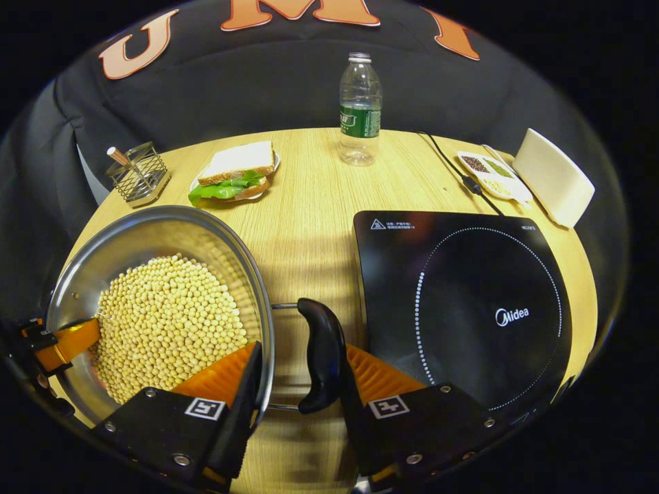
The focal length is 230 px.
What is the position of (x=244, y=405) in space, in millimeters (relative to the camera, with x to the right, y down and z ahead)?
(-33, 78, 66)

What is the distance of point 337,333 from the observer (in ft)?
0.38

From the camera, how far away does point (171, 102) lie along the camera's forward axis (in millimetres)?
315

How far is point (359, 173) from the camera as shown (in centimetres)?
32.1

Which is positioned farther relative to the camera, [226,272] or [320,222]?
[320,222]

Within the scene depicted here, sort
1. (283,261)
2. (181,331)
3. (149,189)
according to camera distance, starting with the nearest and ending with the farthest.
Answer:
(181,331) < (283,261) < (149,189)

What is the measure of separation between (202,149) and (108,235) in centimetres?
38.2

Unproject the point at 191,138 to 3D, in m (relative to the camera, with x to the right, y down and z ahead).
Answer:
(-0.353, -0.339, 0.436)

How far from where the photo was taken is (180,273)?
18.6 cm

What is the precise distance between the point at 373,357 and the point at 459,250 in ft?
0.43

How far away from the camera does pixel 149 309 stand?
0.515ft

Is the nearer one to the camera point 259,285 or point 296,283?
point 259,285

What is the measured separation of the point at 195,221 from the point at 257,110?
0.43 m

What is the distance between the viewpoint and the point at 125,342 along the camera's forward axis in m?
0.13

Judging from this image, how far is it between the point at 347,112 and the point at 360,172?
0.11 m

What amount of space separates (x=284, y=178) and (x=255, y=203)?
0.07 meters

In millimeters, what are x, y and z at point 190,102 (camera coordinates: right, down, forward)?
(-310, -404, 338)

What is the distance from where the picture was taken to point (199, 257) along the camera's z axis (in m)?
0.19

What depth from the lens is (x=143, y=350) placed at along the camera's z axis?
129mm

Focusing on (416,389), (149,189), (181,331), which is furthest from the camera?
(149,189)

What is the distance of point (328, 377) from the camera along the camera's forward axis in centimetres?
9.7

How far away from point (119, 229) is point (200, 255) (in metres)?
0.10

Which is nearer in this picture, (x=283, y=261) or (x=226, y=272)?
(x=226, y=272)
